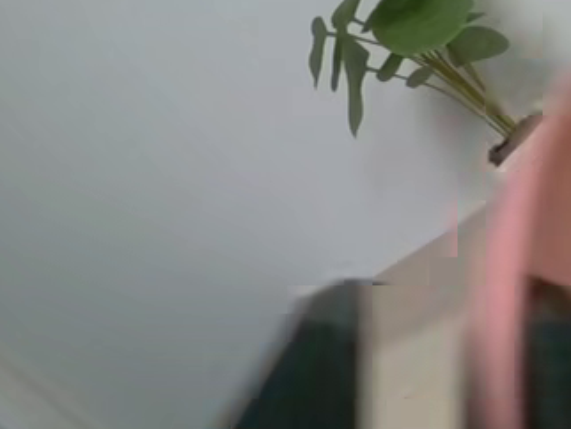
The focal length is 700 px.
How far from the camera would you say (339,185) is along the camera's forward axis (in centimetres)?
86.5

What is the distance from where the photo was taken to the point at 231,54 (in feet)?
2.733

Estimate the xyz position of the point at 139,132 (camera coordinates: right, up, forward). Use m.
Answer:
(-0.195, 0.110, 0.980)

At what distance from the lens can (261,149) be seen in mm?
893

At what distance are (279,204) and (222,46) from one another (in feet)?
0.709

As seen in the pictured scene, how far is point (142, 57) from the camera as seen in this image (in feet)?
2.954

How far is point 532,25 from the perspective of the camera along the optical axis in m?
0.646

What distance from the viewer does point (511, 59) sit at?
0.673 meters

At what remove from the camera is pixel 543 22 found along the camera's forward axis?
2.096 ft

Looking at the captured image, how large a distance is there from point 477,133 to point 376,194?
0.158 meters

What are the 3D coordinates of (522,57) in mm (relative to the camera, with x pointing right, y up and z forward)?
(229, 152, 666)

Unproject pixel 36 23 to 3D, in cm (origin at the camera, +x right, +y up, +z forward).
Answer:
(-31.8, 24.4, 95.4)

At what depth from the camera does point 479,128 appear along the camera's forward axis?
28.62 inches

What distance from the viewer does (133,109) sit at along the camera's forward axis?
95.8cm
